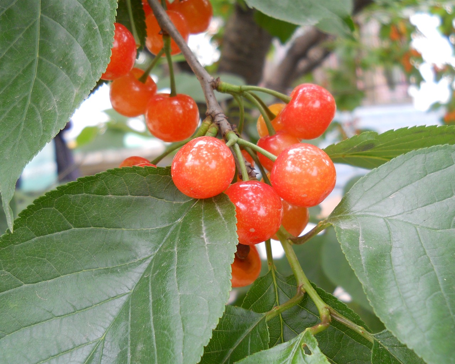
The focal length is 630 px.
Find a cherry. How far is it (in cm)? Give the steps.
Pixel: (303, 175)
Edge pixels: (273, 167), (334, 183)
Apparent size = √((334 - 273)² + (183 - 167)²) = 63 px
Physical size ≈ 1.7 cm
Distance from the camera = focal length × physical size / apparent size = 630 × 1.7 / 63 = 17.0 cm
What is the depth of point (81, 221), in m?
0.168
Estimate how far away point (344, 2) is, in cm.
24.3
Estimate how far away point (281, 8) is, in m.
0.222
